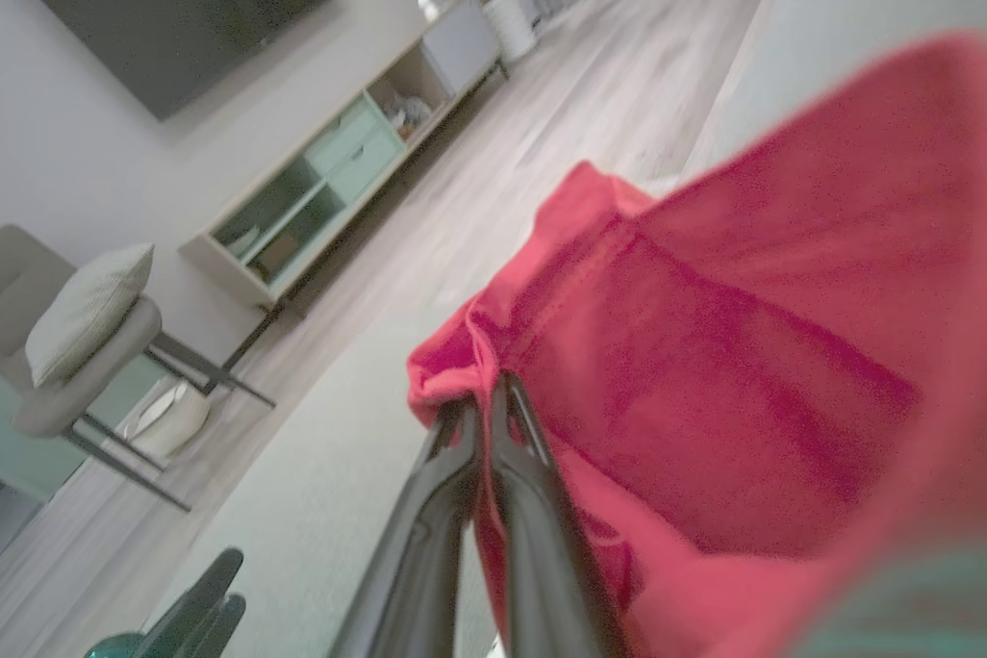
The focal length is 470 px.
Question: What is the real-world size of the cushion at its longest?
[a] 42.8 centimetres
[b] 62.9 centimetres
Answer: [a] 42.8 centimetres

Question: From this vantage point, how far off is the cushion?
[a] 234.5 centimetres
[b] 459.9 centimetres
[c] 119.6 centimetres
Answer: [c] 119.6 centimetres

